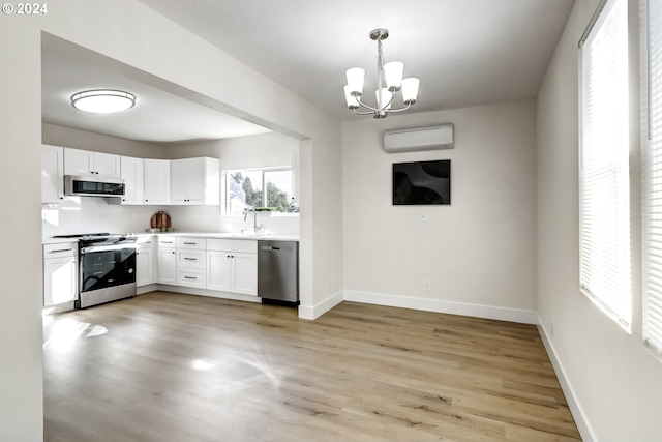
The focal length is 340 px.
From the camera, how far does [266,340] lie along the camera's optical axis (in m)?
3.47

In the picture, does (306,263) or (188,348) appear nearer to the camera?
(188,348)

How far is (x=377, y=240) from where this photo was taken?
4.73 metres

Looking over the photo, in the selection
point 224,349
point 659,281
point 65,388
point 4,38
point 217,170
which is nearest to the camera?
point 659,281

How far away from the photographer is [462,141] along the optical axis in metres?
4.24

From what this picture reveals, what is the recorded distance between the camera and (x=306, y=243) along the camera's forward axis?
415 centimetres

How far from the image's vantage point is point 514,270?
4016 millimetres

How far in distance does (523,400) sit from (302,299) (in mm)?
2541

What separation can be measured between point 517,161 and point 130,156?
6.05m

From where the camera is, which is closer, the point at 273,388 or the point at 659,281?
the point at 659,281

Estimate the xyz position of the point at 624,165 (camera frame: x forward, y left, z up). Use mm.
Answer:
(1434, -1243, 237)

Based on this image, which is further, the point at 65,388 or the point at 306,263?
the point at 306,263

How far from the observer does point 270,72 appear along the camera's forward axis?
3.15 metres

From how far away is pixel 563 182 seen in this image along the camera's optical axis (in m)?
2.46

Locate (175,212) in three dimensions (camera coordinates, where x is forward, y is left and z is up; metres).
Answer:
(6.46, 2.98, 0.16)

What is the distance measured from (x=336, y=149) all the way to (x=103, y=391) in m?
3.64

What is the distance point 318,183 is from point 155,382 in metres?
2.64

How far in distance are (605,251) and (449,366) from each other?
1666mm

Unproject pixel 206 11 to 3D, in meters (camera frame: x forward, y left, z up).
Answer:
(2.18, 0.80, 1.35)

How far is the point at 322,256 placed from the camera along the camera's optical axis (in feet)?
14.3

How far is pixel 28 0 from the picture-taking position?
1.56 m

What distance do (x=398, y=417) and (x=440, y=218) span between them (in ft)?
8.97

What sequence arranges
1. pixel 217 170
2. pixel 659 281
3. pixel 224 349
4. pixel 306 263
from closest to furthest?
pixel 659 281 < pixel 224 349 < pixel 306 263 < pixel 217 170
